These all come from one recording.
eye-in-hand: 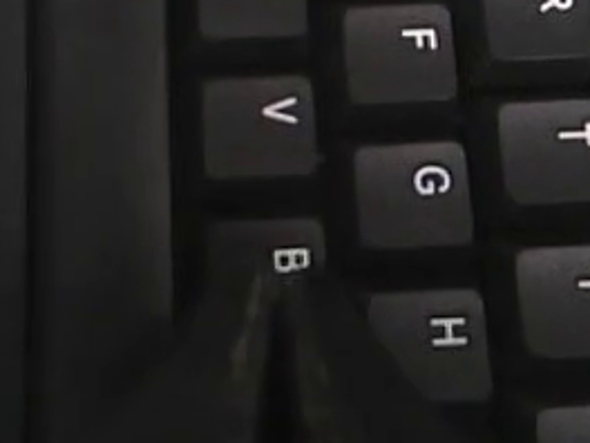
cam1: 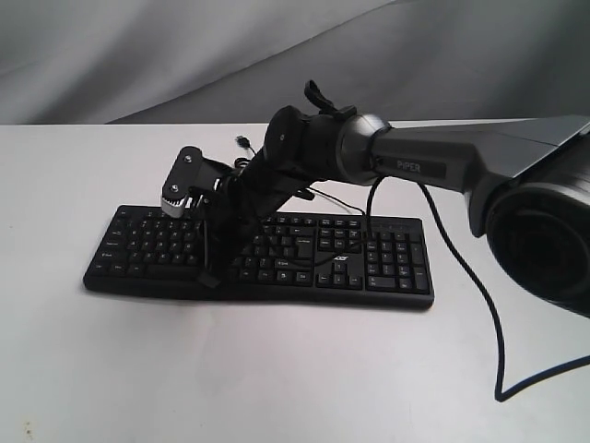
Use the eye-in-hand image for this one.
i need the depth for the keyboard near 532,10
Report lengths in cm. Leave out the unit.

14.6

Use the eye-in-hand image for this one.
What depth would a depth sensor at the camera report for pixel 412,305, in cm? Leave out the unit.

13.8

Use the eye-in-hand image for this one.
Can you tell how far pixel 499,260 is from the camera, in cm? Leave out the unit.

14.1

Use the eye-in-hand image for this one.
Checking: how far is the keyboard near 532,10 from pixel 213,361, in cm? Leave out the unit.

7.5

